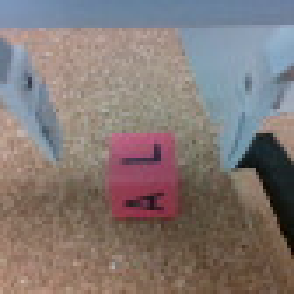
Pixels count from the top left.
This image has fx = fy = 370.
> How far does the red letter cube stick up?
approximately 3.8 centimeters
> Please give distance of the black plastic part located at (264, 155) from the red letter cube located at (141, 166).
approximately 16.1 centimeters
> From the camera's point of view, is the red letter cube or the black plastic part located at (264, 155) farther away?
the black plastic part
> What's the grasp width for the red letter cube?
approximately 3.3 centimeters
